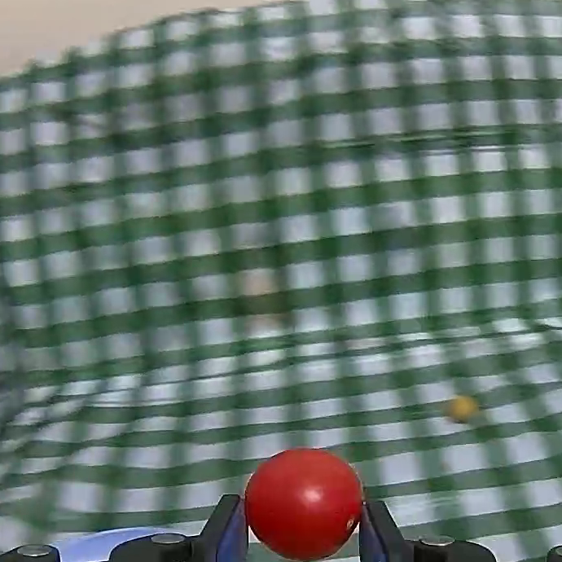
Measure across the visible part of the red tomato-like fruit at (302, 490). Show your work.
Actual span ≈ 2.7 cm
Opposite edges: (302, 448), (302, 561)
Apparent span = 561 − 448 = 113 px
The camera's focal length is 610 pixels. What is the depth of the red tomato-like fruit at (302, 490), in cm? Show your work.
Distance = focal length × actual span ÷ apparent span = 610 × 2.7 ÷ 113 = 14.6 cm
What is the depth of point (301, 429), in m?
0.611
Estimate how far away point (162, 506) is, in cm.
53.9
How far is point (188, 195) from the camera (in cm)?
70.3
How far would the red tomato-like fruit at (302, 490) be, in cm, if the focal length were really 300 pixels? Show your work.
Distance = focal length × actual span ÷ apparent span = 300 × 2.7 ÷ 113 = 7.2 cm
